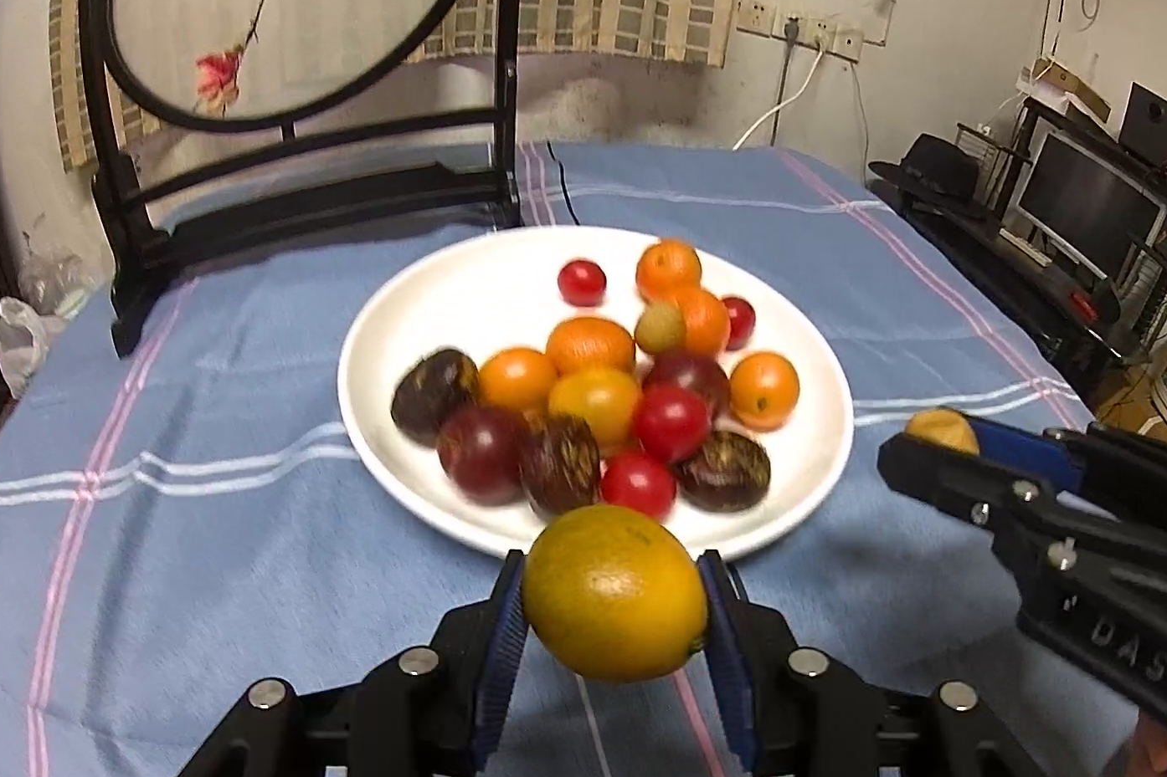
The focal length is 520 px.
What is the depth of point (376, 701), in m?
0.07
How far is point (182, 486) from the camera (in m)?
0.20
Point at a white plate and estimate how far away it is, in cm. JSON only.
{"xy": [385, 357], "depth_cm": 24.3}
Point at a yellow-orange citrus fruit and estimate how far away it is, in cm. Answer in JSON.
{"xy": [615, 593], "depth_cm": 9.3}
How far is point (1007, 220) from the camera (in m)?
1.10
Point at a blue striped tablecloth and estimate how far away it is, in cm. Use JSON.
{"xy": [201, 558], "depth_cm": 17.4}
